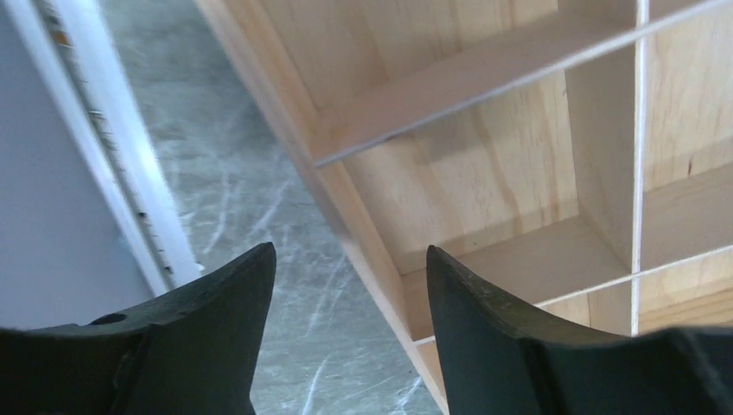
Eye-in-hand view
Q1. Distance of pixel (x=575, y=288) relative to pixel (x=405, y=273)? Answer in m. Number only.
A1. 0.088

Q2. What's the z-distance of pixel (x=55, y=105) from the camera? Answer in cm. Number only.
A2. 17.8

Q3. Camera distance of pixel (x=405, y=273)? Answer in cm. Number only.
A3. 22.1

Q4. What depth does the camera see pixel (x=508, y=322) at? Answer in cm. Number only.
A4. 7.5

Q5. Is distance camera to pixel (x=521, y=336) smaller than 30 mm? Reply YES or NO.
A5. NO

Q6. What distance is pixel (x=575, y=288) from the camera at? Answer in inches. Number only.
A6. 6.8

